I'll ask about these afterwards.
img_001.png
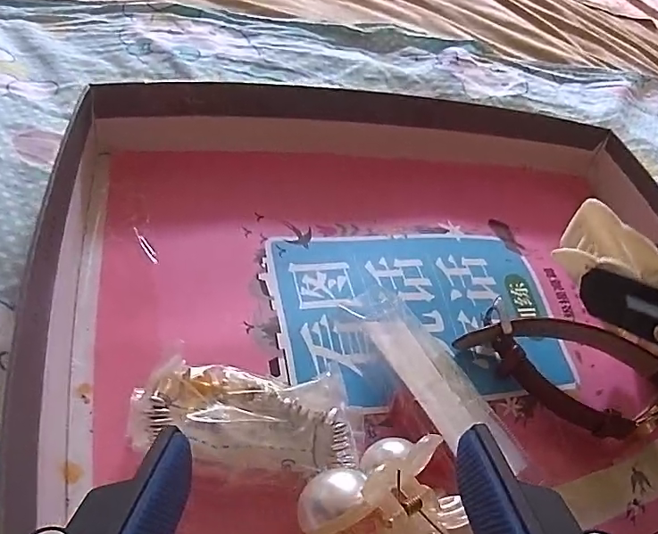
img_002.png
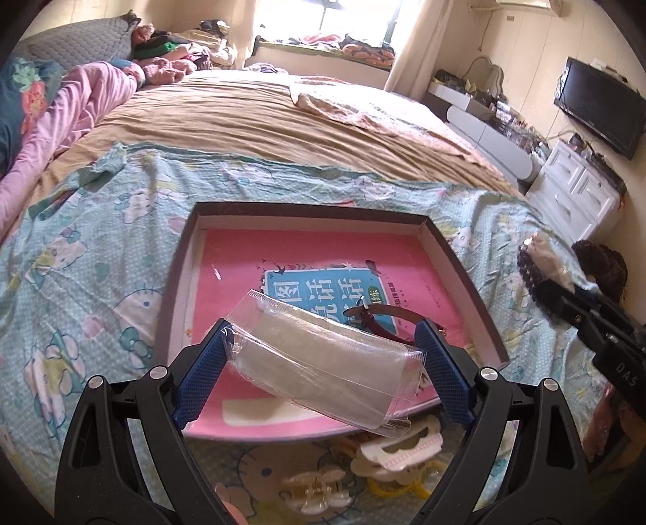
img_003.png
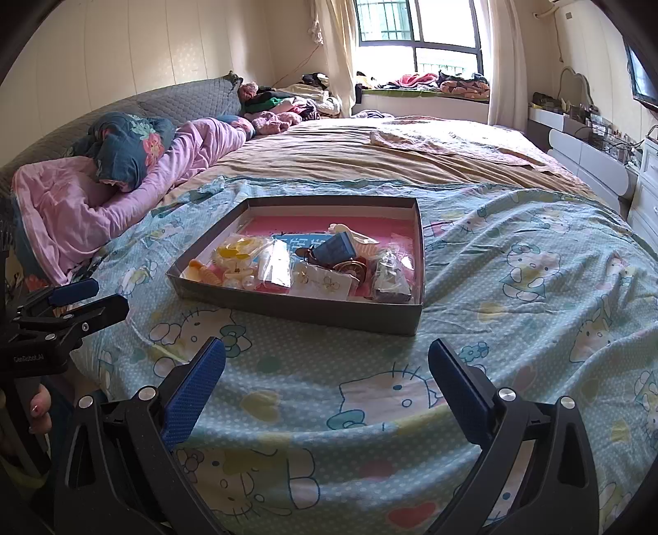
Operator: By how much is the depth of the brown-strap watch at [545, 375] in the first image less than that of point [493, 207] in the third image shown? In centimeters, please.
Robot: 14.5
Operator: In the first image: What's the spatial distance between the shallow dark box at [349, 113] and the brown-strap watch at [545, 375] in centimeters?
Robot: 15.6
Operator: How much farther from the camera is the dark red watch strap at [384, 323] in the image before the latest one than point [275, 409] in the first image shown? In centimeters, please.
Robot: 7.8
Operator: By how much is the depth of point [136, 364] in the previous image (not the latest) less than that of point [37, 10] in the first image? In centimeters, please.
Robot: 21.7
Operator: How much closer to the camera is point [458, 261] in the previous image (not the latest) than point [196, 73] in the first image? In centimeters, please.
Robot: 4.3
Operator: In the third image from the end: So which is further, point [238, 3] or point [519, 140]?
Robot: point [238, 3]
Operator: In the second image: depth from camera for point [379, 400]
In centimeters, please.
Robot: 8.9
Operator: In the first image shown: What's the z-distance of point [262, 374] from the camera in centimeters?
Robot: 18.3
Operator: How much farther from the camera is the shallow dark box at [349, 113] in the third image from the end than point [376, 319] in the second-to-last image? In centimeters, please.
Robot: 3.6
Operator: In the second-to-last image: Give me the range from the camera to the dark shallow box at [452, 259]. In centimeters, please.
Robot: 28.1
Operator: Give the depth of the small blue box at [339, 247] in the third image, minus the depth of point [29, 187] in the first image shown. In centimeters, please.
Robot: 4.7
